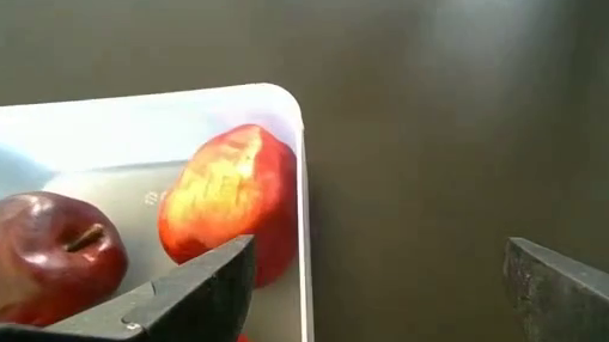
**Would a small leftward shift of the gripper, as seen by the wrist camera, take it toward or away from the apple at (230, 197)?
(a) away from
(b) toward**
(b)

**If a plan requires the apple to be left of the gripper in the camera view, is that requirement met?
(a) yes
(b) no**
(a)

